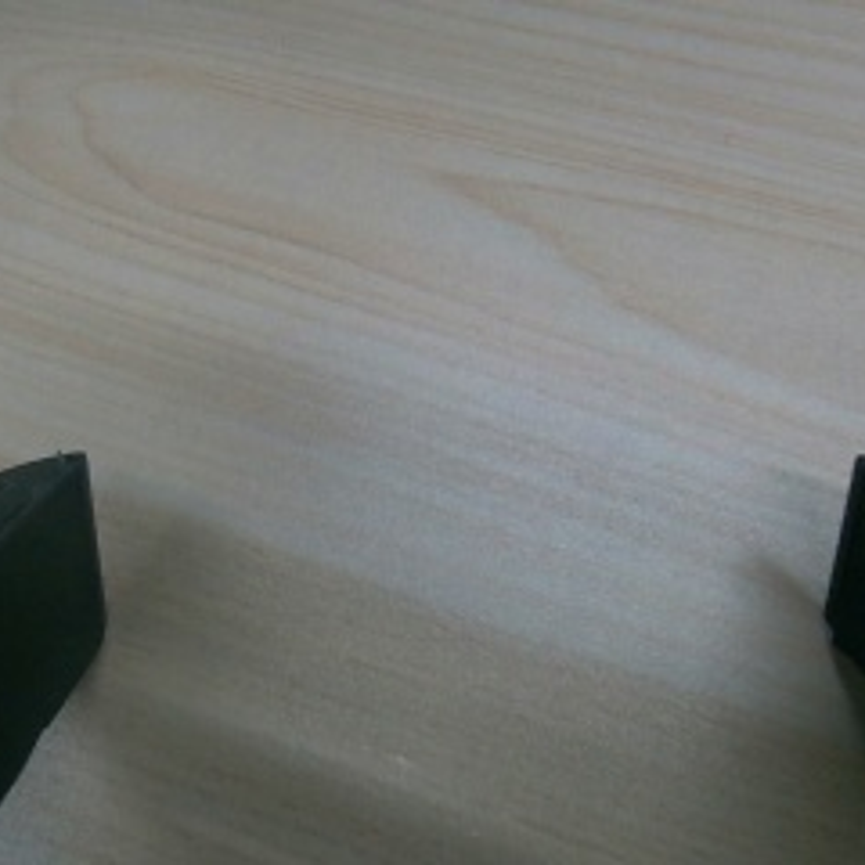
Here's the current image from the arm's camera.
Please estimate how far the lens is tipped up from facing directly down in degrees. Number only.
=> 27
